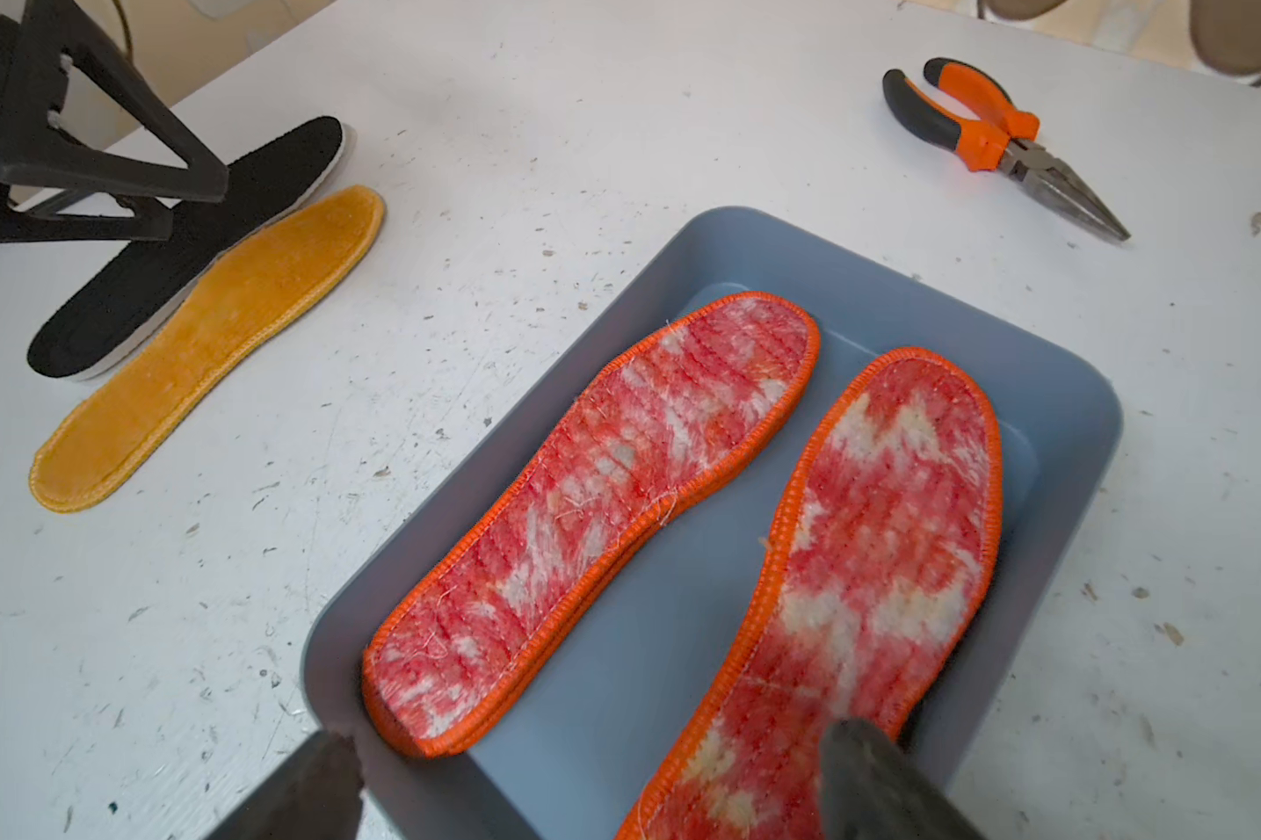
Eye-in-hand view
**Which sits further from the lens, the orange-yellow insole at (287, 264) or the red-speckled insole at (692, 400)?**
The orange-yellow insole.

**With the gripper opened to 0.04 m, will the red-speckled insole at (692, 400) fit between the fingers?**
No.

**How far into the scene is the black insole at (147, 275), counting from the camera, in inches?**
14.8 in.

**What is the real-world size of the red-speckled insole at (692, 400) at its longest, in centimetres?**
24.0 cm.

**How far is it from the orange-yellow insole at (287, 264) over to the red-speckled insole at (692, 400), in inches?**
10.3 in.

